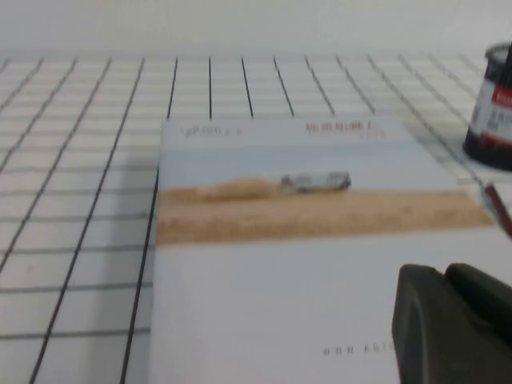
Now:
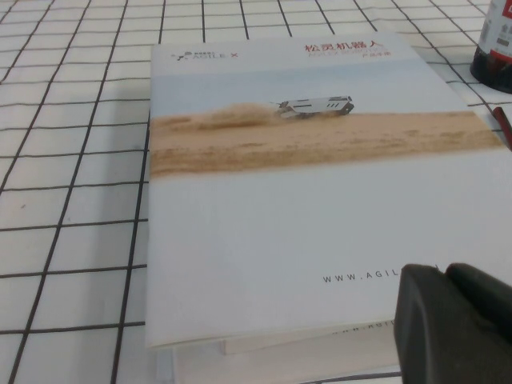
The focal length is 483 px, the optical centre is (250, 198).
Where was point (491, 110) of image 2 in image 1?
[483, 187]
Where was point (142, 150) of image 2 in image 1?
[147, 217]
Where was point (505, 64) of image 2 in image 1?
[495, 145]
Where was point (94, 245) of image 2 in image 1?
[96, 309]
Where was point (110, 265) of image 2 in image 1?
[113, 328]
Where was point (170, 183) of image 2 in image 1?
[175, 251]
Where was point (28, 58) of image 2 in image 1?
[41, 127]
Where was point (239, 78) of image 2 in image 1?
[243, 151]
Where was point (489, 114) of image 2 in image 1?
[481, 192]
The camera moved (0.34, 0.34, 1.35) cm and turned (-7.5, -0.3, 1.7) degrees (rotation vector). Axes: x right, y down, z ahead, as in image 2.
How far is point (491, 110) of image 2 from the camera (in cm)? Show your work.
Match in image 1: (483, 187)
Lens distortion: small
Without the rotation = (483, 187) rotated by (7.5, 0.3, -1.7) degrees = (488, 116)
Parallax in y = 116 - 110 = 6 px, too small to triangulate
Depth ≈ 41.5 cm
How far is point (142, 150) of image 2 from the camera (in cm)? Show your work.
Match in image 1: (147, 217)
Lens distortion: small
Without the rotation = (147, 217) rotated by (7.5, 0.3, -1.7) degrees = (149, 157)
Parallax in x = 149 - 142 = 7 px, too small to triangulate
Depth ≈ 37.7 cm
